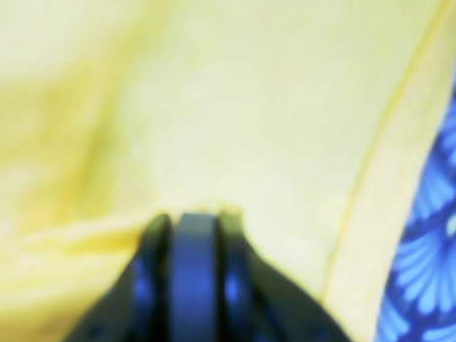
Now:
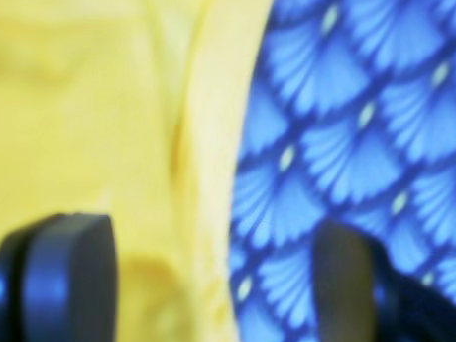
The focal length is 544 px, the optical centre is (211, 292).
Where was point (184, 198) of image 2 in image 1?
out of view
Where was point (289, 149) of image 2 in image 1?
out of view
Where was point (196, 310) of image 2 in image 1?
out of view
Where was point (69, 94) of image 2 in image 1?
hidden
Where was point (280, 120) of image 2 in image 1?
[403, 320]
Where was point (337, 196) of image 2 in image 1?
out of view
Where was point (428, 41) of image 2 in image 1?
out of view
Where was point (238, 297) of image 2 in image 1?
out of view
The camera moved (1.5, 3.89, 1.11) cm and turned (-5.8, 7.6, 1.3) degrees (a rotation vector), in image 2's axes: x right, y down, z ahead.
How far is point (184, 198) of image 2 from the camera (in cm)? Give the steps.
Match in image 1: out of view, so can't triangulate
Estimated depth ≈ 14.9 cm
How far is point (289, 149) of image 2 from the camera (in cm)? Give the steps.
Match in image 1: out of view, so can't triangulate
Estimated depth ≈ 15.5 cm
